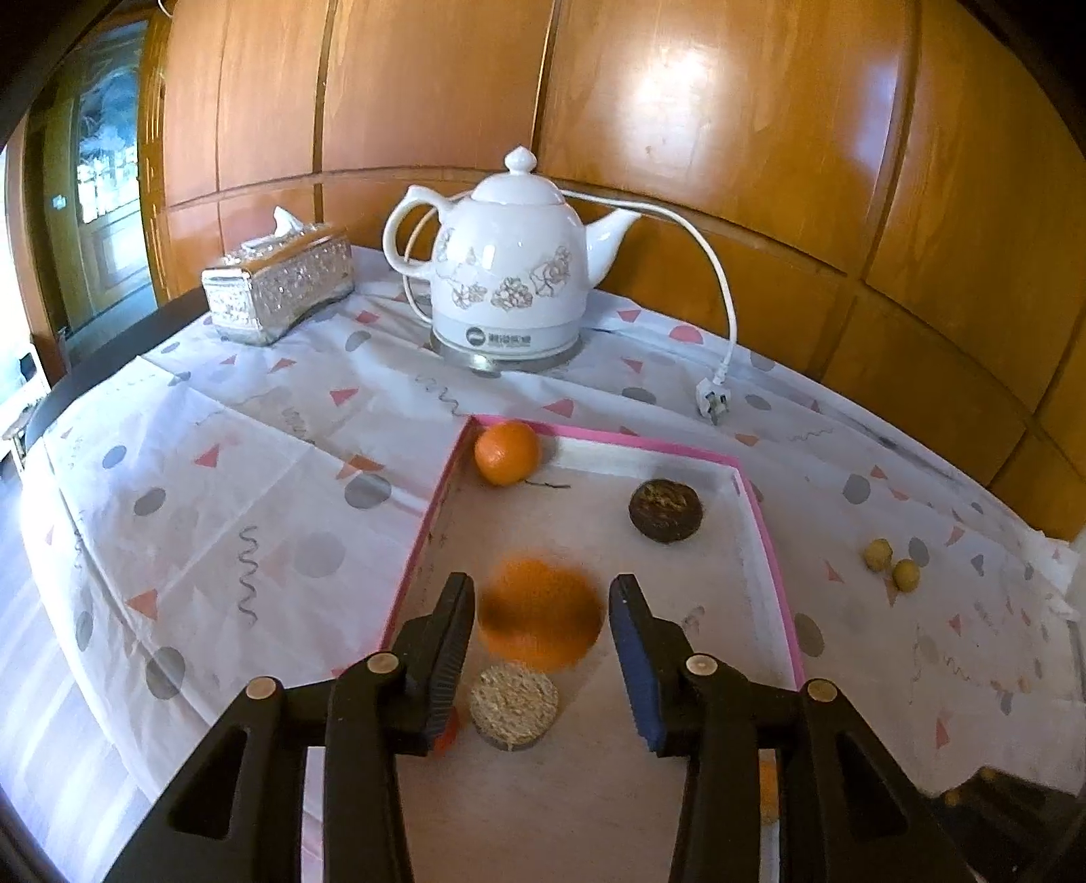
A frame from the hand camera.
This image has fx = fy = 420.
[request] With axes x right, y down, z forward, give the vector in inches that goes from the camera to the white kettle.
[reply] (-0.8, -6.4, 11.8)
